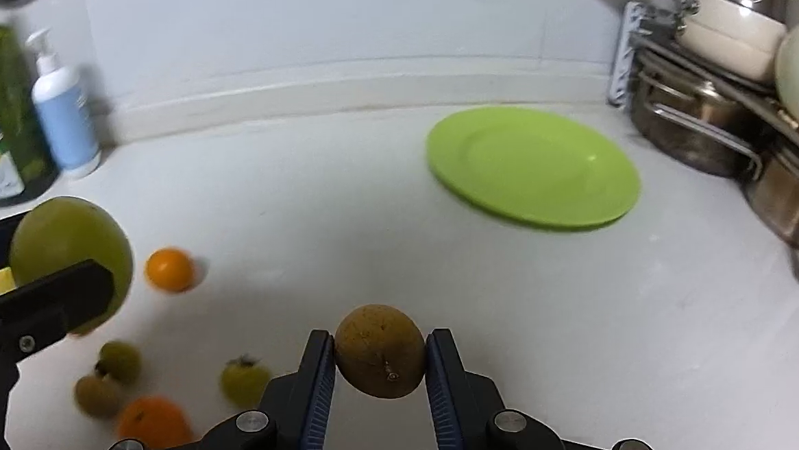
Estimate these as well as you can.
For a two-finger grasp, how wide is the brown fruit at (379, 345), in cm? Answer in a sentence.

The width across the brown fruit at (379, 345) works out to 2.4 cm.

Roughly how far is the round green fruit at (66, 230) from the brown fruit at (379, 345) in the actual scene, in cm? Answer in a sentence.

In the real scene, the round green fruit at (66, 230) and the brown fruit at (379, 345) are separated by 10.3 cm, point to point.

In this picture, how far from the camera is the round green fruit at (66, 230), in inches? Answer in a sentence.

Relative to the camera, the round green fruit at (66, 230) sits at a depth of 4.2 in.

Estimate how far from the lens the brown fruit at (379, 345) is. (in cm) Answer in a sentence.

The brown fruit at (379, 345) lies at roughly 11.0 cm from the camera.

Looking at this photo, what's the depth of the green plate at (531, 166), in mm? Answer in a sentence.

From the viewpoint of this photo, the green plate at (531, 166) is 411 mm away.

